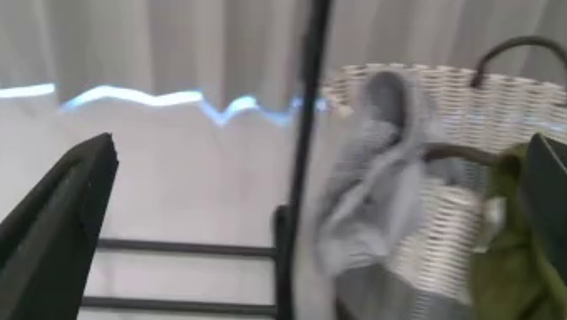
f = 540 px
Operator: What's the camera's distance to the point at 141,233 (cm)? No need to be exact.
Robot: It's about 110cm away.
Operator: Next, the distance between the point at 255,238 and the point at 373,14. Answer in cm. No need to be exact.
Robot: I'd say 66cm.
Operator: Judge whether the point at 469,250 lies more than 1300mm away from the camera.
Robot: No.
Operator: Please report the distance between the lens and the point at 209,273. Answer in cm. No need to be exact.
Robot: 103cm, roughly.
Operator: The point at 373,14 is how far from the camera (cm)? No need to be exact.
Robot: It's 138cm away.
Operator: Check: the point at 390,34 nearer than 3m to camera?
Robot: Yes.
